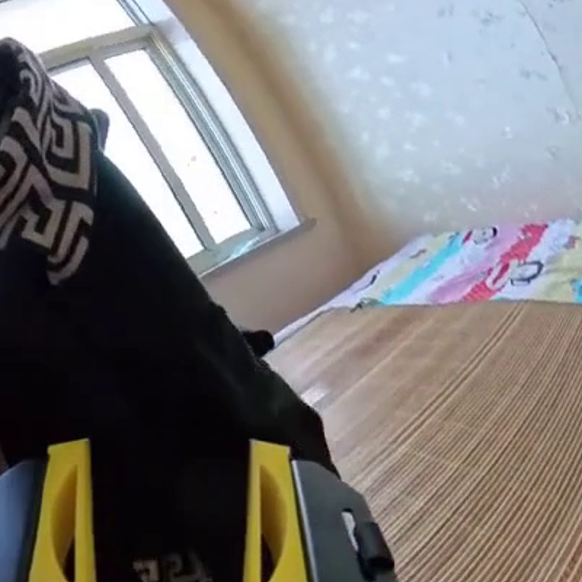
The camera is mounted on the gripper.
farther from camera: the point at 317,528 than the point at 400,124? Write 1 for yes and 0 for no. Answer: 0
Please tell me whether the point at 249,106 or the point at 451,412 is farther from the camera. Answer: point at 249,106
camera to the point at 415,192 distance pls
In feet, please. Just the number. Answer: 6.6
